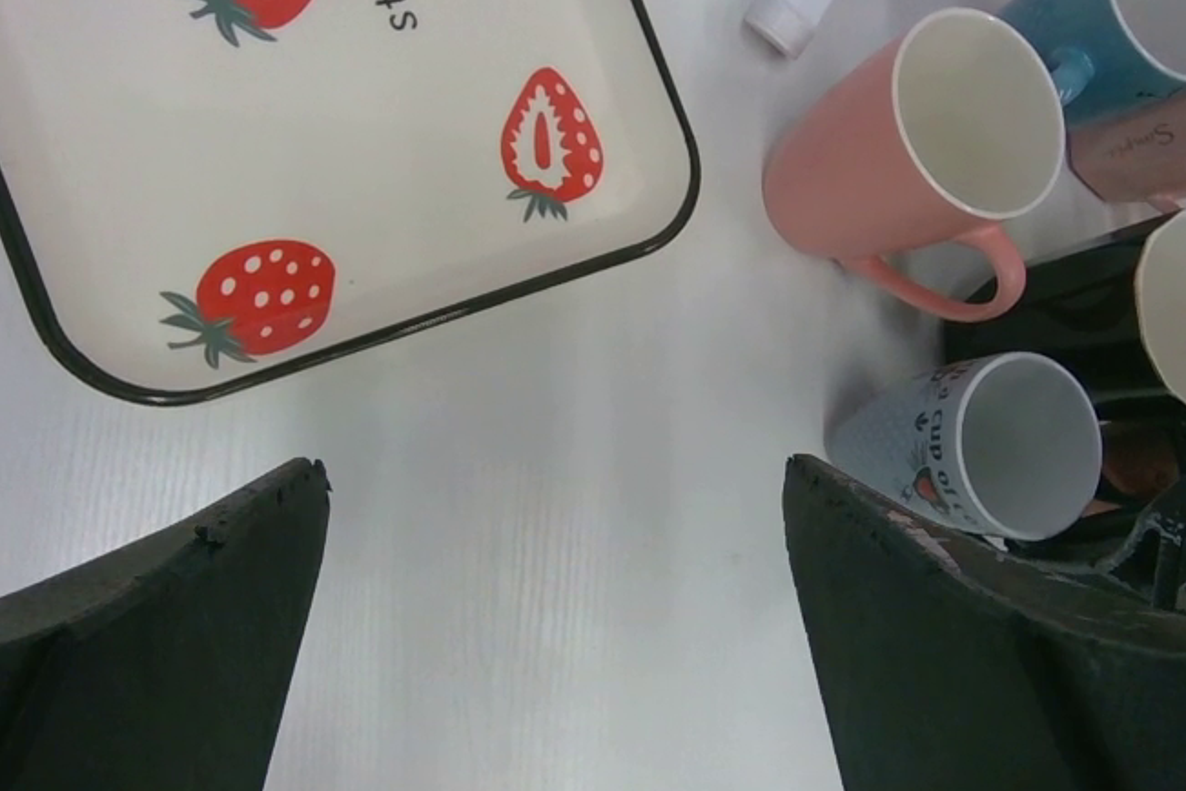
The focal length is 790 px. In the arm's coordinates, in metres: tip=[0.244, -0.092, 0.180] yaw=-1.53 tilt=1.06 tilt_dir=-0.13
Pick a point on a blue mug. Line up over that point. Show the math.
Blue mug: at (1126, 15)
Going straight down, the gripper lands at: (428, 490)
Offset right in the image ≈ 0.293 m
Offset up in the image ≈ 0.206 m
Image right, in the arm's axes = (cos(yaw), sin(yaw)) = (cos(-1.53), sin(-1.53)) = (0.041, -0.999)
Image up, in the arm's axes = (-sin(yaw), cos(yaw)) = (0.999, 0.041)
Move = offset right × image right + offset up × image up = 0.293 × (0.041, -0.999) + 0.206 × (0.999, 0.041) = (0.218, -0.284) m
Goal = tip + move = (0.244, -0.092) + (0.218, -0.284) = (0.462, -0.376) m
Distance to move = √(0.218² + (-0.284)²) = 0.358 m
Already lined up (within 0.02 m)? 0.358 ≥ 0.02, so no
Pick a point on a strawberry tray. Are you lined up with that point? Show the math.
Strawberry tray: at (321, 139)
Going straight down, the gripper lands at: (428, 490)
Offset right in the image ≈ -0.045 m
Offset up in the image ≈ 0.137 m
Image right, in the arm's axes = (cos(yaw), sin(yaw)) = (cos(-1.53), sin(-1.53)) = (0.041, -0.999)
Image up, in the arm's axes = (-sin(yaw), cos(yaw)) = (0.999, 0.041)
Move = offset right × image right + offset up × image up = -0.045 × (0.041, -0.999) + 0.137 × (0.999, 0.041) = (0.135, 0.051) m
Goal = tip + move = (0.244, -0.092) + (0.135, 0.051) = (0.379, -0.041) m
Distance to move = √(0.135² + 0.051²) = 0.144 m
Lined up (within 0.02 m)? 0.144 ≥ 0.02, so no
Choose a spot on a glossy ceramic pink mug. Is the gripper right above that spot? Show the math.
Glossy ceramic pink mug: at (933, 137)
Going straight down, the gripper lands at: (428, 490)
Offset right in the image ≈ 0.205 m
Offset up in the image ≈ 0.149 m
Image right, in the arm's axes = (cos(yaw), sin(yaw)) = (cos(-1.53), sin(-1.53)) = (0.041, -0.999)
Image up, in the arm's axes = (-sin(yaw), cos(yaw)) = (0.999, 0.041)
Move = offset right × image right + offset up × image up = 0.205 × (0.041, -0.999) + 0.149 × (0.999, 0.041) = (0.157, -0.199) m
Goal = tip + move = (0.244, -0.092) + (0.157, -0.199) = (0.401, -0.291) m
Distance to move = √(0.157² + (-0.199)²) = 0.253 m
Lined up (within 0.02 m)? 0.253 ≥ 0.02, so no
